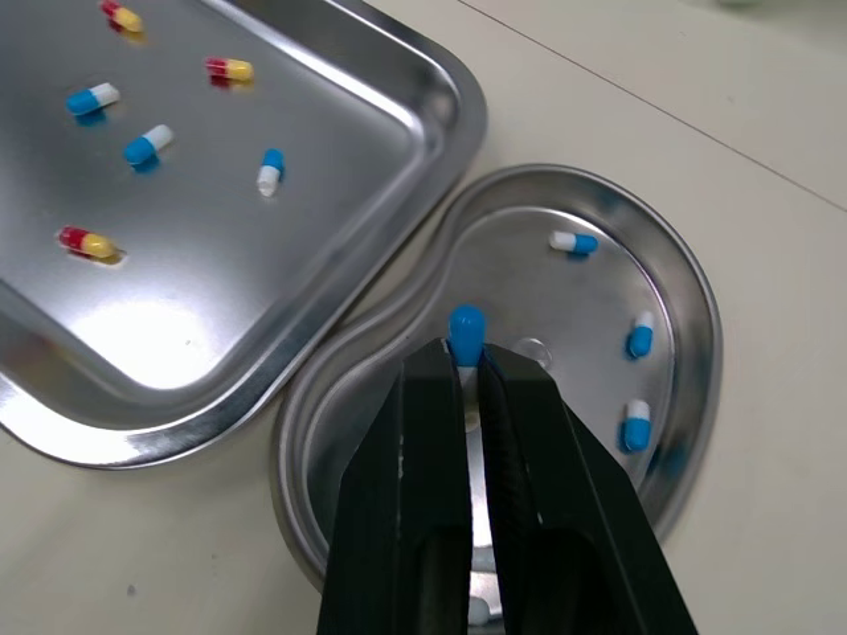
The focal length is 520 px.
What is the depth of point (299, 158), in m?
0.228
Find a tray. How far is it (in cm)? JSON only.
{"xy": [136, 357], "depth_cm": 17.7}
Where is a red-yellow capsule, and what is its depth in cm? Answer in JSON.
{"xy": [81, 241], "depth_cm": 18.6}
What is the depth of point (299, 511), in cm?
14.5
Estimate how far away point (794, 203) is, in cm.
25.9
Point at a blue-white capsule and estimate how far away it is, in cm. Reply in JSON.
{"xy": [84, 102], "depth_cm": 21.3}
